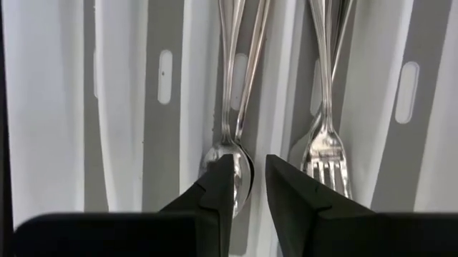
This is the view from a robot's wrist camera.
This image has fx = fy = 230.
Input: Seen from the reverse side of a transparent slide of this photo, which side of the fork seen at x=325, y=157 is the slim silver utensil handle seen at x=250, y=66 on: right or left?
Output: right
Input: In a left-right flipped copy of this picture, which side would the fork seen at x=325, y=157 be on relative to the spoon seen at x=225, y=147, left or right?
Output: left
